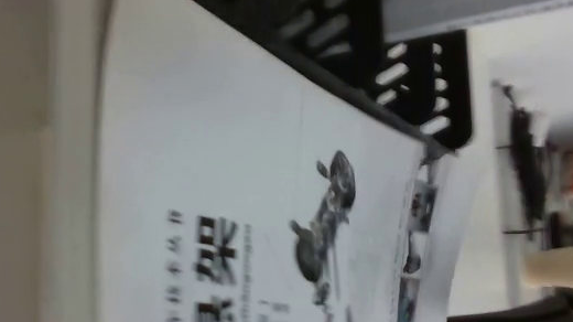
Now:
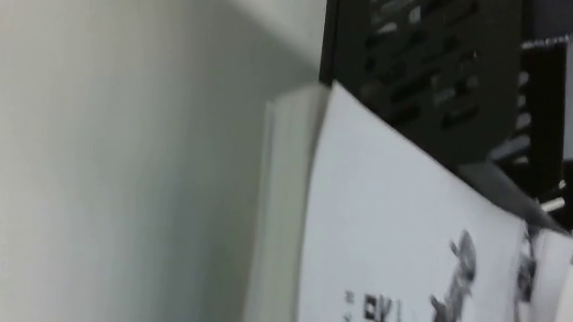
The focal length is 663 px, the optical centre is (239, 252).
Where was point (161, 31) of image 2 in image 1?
out of view
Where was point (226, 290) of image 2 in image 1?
out of view
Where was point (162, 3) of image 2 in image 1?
out of view
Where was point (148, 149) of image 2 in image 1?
out of view
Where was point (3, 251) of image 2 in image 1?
out of view
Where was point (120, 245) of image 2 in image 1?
out of view
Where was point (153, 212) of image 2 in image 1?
out of view
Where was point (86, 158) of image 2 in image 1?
out of view
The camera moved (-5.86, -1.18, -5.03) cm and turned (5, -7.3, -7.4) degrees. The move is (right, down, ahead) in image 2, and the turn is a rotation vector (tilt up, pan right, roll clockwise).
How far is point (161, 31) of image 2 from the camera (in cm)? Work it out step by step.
In image 1: out of view, so can't triangulate
Depth by eye ≈ 28.8 cm
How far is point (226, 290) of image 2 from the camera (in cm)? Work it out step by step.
In image 1: out of view, so can't triangulate
Depth by eye ≈ 31.1 cm
